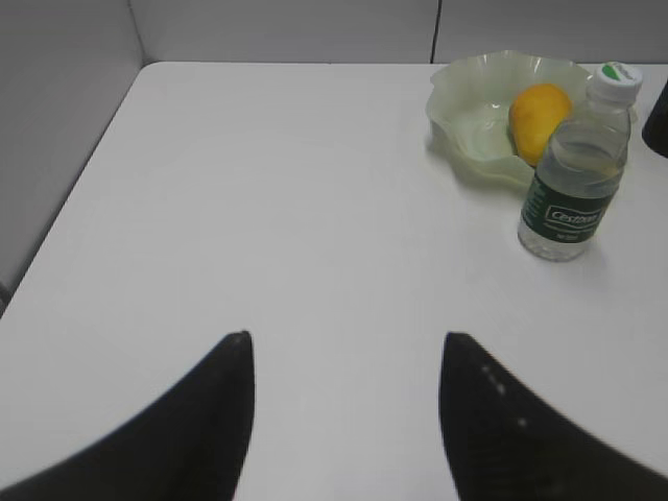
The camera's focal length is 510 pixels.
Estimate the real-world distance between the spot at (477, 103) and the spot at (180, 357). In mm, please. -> Approx. 442 mm.
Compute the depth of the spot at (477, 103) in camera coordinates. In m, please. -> Approx. 0.616 m.
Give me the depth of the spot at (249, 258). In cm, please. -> Approx. 46.2 cm.
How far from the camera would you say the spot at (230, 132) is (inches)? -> Approx. 23.5 in.
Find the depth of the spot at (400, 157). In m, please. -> Approx. 0.563 m.
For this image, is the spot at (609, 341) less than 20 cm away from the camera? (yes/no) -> No.
